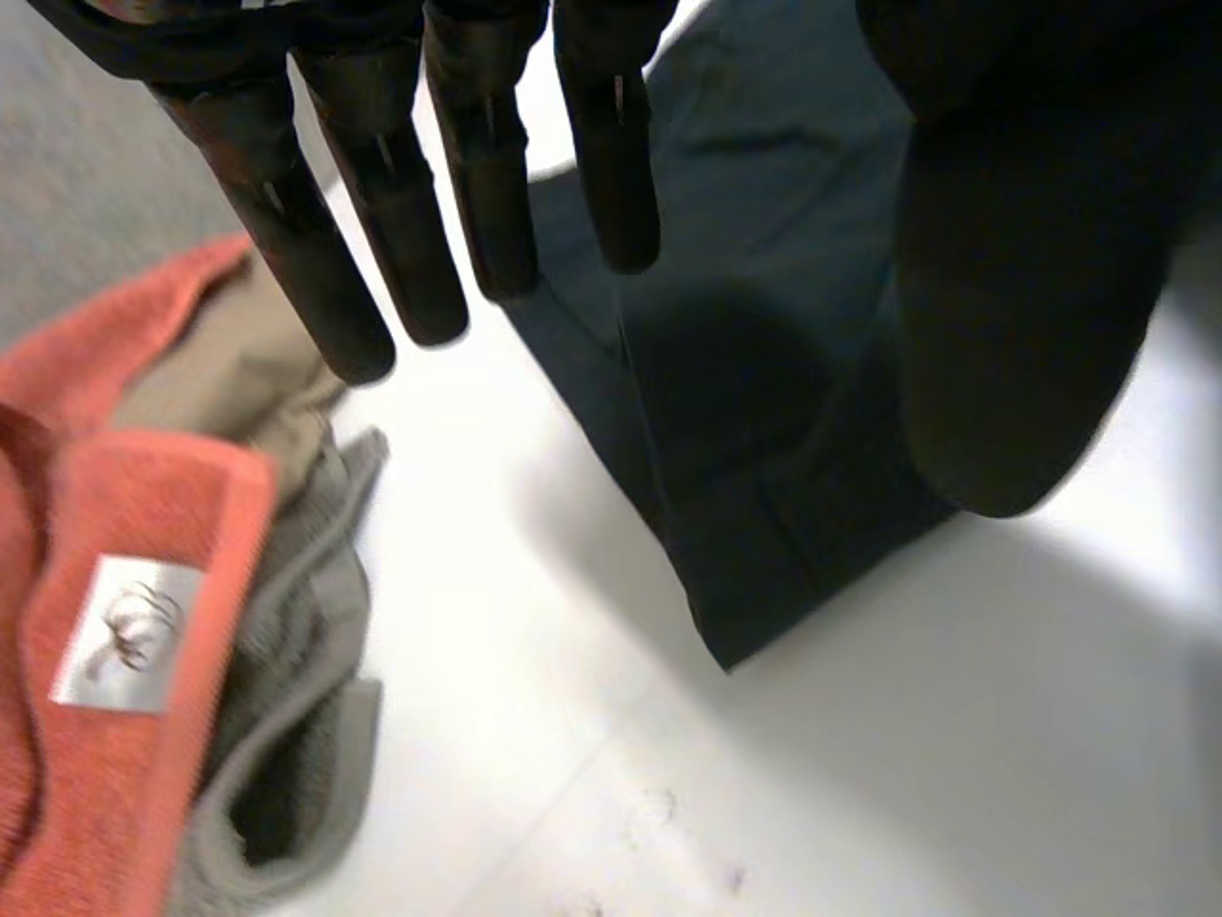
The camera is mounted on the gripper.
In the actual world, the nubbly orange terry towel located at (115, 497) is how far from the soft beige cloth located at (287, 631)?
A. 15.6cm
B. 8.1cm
B
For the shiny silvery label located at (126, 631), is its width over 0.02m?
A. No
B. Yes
B
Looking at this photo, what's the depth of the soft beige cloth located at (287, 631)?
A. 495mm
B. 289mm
B
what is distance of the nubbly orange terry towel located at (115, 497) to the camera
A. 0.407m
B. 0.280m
B
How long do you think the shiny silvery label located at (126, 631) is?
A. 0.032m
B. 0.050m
B
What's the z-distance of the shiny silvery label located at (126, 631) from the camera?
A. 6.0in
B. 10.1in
B
